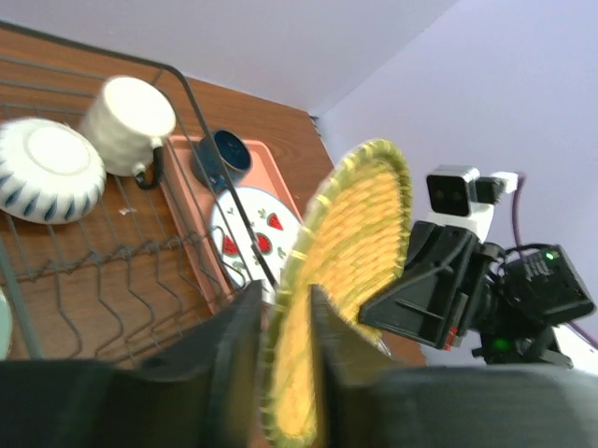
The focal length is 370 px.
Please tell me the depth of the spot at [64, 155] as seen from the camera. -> 13.9 inches
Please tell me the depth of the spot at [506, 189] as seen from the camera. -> 12.6 inches
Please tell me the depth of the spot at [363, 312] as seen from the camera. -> 10.0 inches
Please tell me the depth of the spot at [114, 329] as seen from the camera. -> 15.4 inches
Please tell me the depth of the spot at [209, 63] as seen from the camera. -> 26.5 inches
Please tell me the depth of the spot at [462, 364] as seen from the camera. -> 32.9 inches
